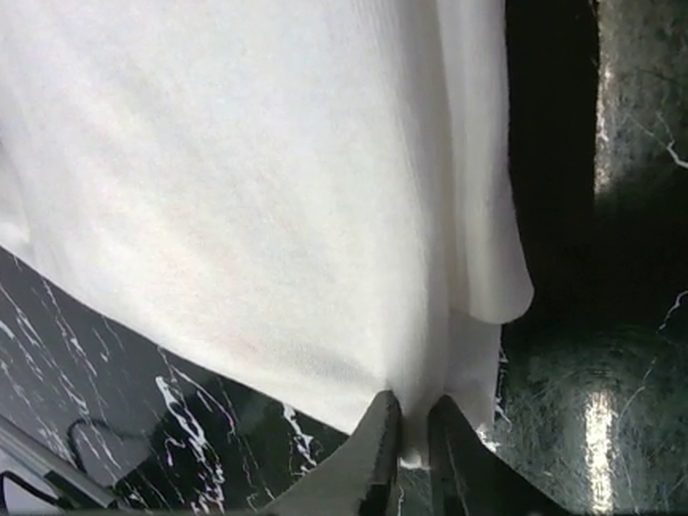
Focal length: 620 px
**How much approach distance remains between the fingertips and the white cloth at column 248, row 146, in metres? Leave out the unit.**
0.042

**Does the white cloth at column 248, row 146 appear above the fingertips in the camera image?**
yes

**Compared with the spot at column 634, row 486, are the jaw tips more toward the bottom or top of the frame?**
top

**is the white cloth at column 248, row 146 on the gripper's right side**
no

